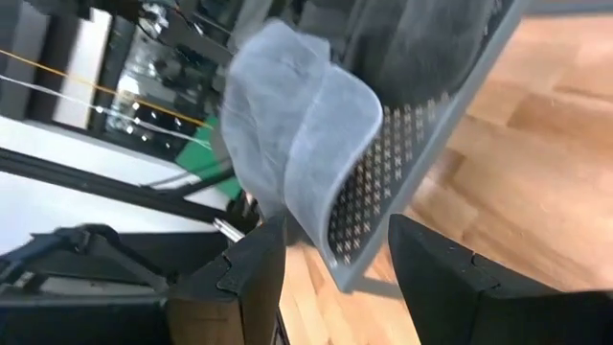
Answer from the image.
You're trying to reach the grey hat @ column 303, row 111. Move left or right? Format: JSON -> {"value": "left"}
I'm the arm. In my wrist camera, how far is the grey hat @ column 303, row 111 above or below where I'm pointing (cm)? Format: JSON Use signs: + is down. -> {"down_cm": -1.6}
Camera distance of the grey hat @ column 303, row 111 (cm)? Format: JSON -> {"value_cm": 24.1}
